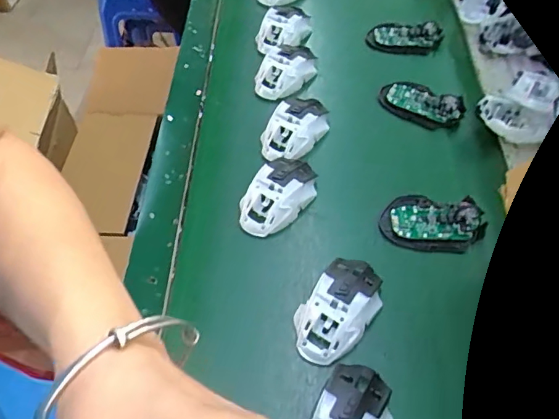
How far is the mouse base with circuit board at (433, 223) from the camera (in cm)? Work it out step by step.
Edge pixels: (378, 222), (487, 225)
Physical size ≈ 12.6 cm
Apparent size = √((487 − 378)² + (225 − 222)²) = 109 px
Focal length ≈ 490 px
Distance from the camera = focal length × physical size ÷ apparent size = 490 × 12.6 ÷ 109 = 56.6 cm
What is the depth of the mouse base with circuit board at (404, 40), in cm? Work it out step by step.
Edge pixels: (365, 38), (443, 38)
Physical size ≈ 12.4 cm
Apparent size = 443 − 365 = 78 px
Distance from the camera = focal length × physical size ÷ apparent size = 490 × 12.4 ÷ 78 = 77.9 cm
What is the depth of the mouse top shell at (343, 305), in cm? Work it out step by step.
Edge pixels: (369, 264), (303, 359)
Physical size ≈ 11.6 cm
Apparent size = √((369 − 303)² + (359 − 264)²) = 116 px
Distance from the camera = focal length × physical size ÷ apparent size = 490 × 11.6 ÷ 116 = 49.0 cm
